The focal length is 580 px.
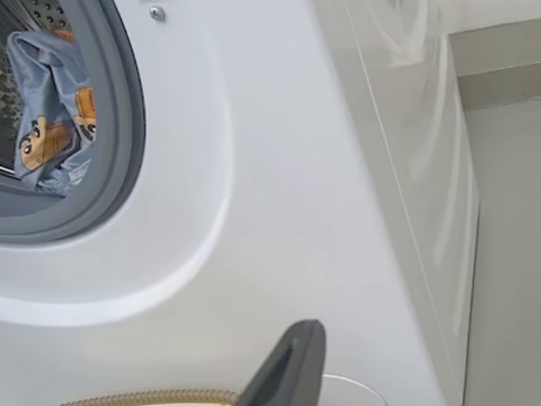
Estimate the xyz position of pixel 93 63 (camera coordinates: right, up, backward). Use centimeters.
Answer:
(-10.0, 8.1, -37.6)

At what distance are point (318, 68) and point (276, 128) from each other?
46 millimetres

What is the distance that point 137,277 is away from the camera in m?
0.479

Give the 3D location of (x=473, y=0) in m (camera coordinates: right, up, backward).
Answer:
(0.363, 0.371, -1.002)

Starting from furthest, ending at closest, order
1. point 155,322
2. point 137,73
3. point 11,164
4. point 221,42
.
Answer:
point 11,164
point 155,322
point 137,73
point 221,42

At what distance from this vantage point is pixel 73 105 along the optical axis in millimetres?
478

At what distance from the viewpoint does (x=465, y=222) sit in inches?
24.19

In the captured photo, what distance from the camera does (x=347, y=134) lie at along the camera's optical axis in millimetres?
328

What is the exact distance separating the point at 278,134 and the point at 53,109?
22.3 cm

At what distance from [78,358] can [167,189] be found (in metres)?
0.210

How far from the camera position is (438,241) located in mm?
481

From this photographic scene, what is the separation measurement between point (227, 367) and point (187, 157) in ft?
0.615

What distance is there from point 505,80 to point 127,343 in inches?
28.91

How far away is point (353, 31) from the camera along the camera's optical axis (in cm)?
34.4

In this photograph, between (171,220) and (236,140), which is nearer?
(236,140)

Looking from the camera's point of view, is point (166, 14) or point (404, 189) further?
point (404, 189)

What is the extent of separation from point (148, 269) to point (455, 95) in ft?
1.289

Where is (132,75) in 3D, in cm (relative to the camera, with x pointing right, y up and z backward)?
(-7.9, 7.6, -37.9)

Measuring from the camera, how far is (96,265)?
1.610 feet

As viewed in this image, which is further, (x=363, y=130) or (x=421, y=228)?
(x=421, y=228)

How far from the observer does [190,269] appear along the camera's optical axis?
1.439 ft

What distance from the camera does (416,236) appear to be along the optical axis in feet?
1.370

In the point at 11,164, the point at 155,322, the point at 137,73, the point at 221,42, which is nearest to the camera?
the point at 221,42
